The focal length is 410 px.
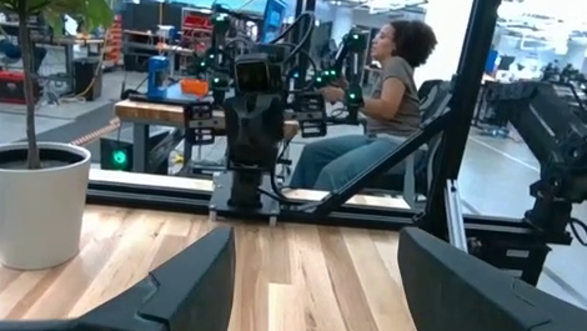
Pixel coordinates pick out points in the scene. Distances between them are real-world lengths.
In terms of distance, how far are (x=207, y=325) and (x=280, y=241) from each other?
2.011ft

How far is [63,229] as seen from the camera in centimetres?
52.2

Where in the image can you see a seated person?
(381,98)

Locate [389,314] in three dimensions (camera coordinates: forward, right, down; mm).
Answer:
(523, 125, 195)

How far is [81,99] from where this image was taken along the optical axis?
5.598 meters

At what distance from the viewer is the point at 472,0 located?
676mm

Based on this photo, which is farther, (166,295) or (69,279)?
(69,279)

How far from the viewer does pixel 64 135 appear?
3945 millimetres

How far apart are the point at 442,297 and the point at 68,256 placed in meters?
0.583

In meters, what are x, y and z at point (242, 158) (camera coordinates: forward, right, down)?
(0.714, -0.089, -0.013)

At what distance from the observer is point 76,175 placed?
0.515 m

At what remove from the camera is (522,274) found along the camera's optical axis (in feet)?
2.633

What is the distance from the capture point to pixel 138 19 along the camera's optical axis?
16.893 ft

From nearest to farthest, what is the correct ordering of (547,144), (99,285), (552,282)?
(99,285) < (547,144) < (552,282)

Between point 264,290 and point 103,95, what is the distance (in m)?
5.897

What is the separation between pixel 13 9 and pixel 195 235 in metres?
0.394

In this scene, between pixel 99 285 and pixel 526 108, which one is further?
pixel 526 108

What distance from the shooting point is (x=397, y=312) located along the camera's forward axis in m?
0.525
